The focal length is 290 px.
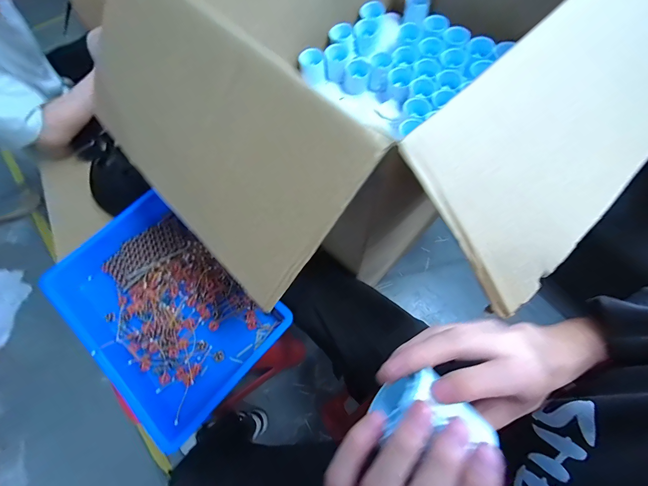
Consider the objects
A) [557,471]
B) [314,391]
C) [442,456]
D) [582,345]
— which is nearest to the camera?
[442,456]

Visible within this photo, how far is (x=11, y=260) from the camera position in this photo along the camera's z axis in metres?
1.19

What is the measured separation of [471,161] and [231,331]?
53.4 centimetres

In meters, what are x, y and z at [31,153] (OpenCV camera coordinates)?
(-0.819, -0.249, 0.819)

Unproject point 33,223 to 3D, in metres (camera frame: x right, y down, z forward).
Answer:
(-1.220, -0.080, 1.229)

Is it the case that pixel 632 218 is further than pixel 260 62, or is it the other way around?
pixel 632 218

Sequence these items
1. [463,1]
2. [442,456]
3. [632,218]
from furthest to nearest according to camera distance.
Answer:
[632,218] > [463,1] > [442,456]

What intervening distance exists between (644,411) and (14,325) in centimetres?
159.9

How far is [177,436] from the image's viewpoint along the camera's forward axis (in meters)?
0.48

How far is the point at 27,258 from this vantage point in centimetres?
121.8

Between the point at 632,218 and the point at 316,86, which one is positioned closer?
the point at 316,86

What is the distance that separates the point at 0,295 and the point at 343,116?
1488 mm

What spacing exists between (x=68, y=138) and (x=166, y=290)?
0.46 meters

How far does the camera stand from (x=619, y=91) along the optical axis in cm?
54.3

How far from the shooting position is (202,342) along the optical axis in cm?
58.5

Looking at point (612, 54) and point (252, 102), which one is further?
point (612, 54)

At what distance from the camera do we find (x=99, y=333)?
0.57 metres

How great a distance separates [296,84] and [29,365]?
142.0 centimetres

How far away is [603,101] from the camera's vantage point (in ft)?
1.88

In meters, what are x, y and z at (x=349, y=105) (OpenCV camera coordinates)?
(0.055, -0.296, 0.631)

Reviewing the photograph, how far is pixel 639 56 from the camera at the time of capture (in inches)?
18.89

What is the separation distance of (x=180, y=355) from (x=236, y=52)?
0.54 m

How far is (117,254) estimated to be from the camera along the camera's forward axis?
63.8cm
